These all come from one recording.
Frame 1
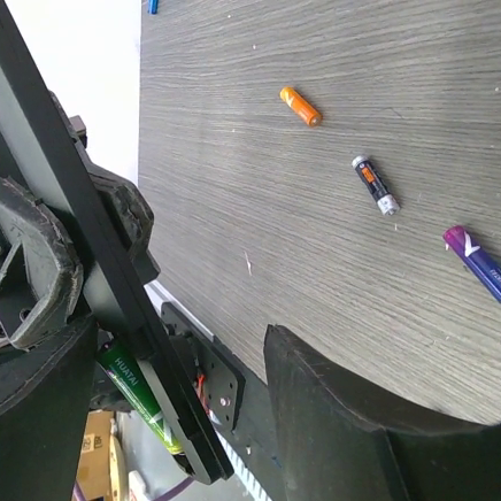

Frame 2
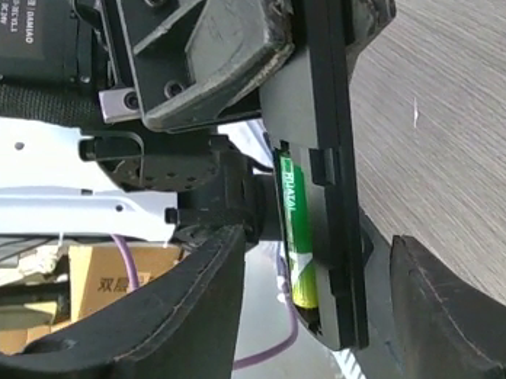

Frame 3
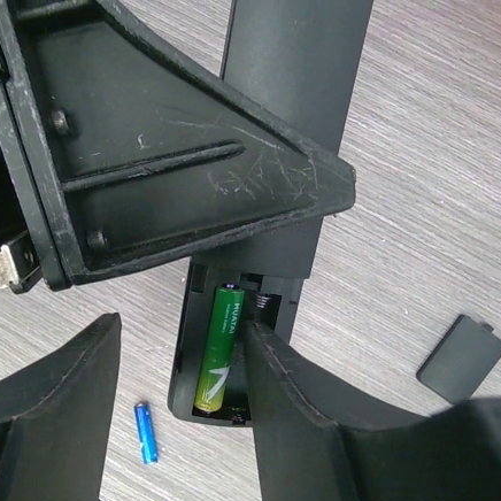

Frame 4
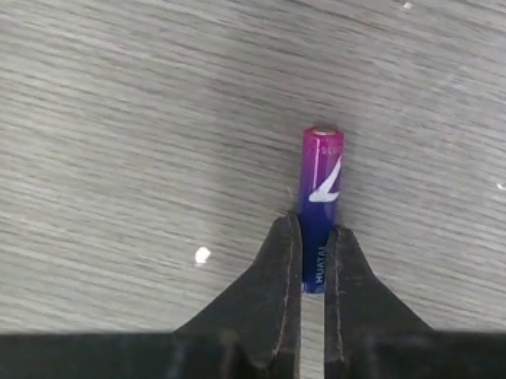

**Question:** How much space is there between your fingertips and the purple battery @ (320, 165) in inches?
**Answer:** 0.9

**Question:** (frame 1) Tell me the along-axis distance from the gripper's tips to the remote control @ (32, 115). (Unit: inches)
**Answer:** 0.8

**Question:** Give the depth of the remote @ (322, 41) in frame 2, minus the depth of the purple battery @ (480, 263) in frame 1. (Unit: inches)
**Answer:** -3.8

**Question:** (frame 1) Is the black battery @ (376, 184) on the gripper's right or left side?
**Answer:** right

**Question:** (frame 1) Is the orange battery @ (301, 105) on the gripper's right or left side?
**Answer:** right

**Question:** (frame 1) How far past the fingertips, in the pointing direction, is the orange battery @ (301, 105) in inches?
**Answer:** 8.4

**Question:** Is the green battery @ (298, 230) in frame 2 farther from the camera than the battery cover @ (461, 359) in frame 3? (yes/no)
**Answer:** No

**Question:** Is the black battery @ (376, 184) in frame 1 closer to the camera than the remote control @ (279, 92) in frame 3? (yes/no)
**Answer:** No

